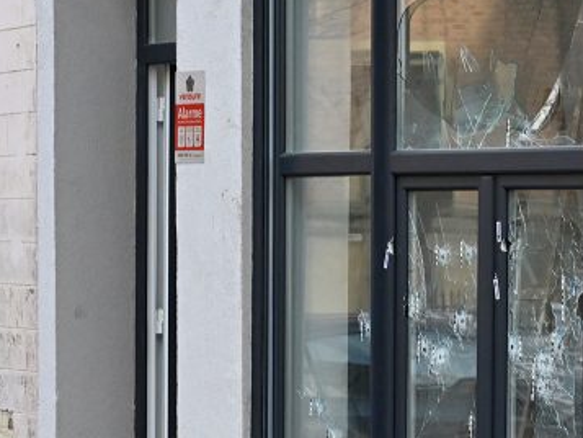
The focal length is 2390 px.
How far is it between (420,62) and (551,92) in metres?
0.74

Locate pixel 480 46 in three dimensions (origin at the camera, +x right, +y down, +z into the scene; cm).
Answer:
(68, -62, 855)

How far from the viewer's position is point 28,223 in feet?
35.7

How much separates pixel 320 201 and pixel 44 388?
2.04 meters

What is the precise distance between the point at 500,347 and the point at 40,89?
3123 millimetres

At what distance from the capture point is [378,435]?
8960 millimetres

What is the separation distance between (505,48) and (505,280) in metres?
0.82

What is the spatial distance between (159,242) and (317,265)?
1629 millimetres

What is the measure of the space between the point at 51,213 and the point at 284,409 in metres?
1.77

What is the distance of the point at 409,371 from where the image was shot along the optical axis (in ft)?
29.1

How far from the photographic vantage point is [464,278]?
8641 millimetres

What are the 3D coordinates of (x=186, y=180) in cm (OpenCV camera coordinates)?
(-43, -16, 975)

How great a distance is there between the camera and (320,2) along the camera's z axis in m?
9.31

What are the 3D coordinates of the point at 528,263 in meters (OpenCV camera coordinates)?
(0.83, 0.16, 8.36)

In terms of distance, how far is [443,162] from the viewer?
8.65m

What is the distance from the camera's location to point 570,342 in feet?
26.9

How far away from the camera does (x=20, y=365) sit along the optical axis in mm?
10945

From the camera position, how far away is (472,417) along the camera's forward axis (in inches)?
338
